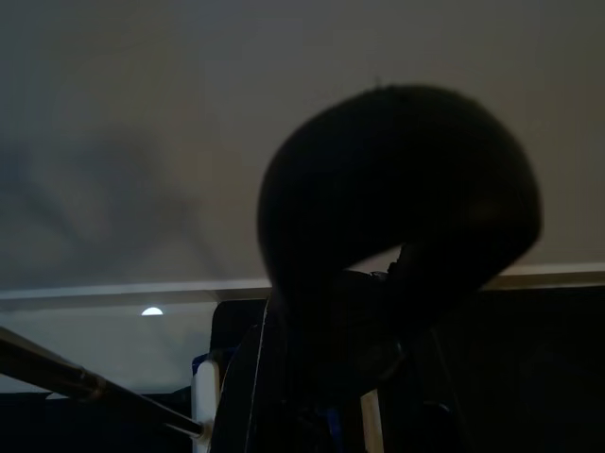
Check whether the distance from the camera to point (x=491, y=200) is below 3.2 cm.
no
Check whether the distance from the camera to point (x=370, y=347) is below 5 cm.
no
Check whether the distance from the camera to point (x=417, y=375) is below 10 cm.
yes
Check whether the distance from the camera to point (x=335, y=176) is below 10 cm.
yes
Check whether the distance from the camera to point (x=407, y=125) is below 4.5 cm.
no
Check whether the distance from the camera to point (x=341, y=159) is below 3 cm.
no
